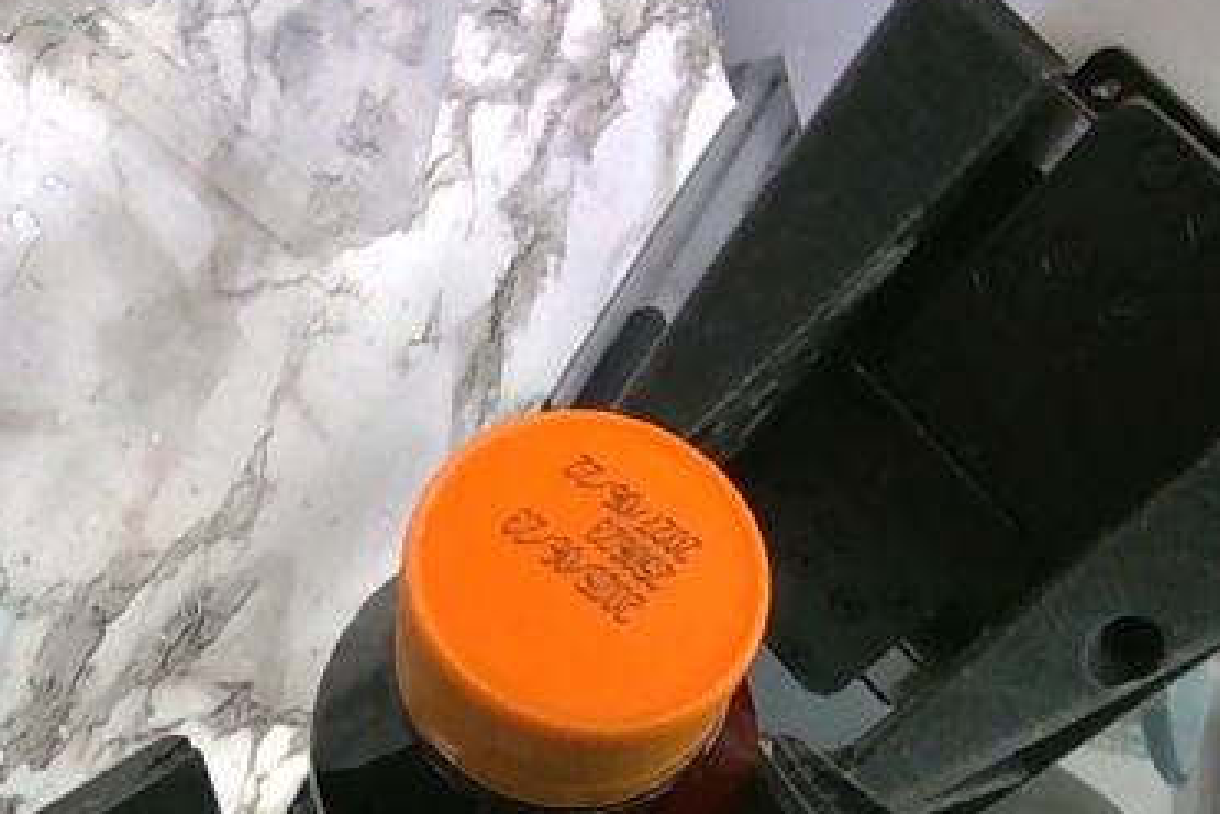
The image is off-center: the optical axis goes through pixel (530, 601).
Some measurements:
Input: camera frame is x right, y down, z forward. where is the bottle, in cm?
Output: [0.0, 1.0, 9.4]
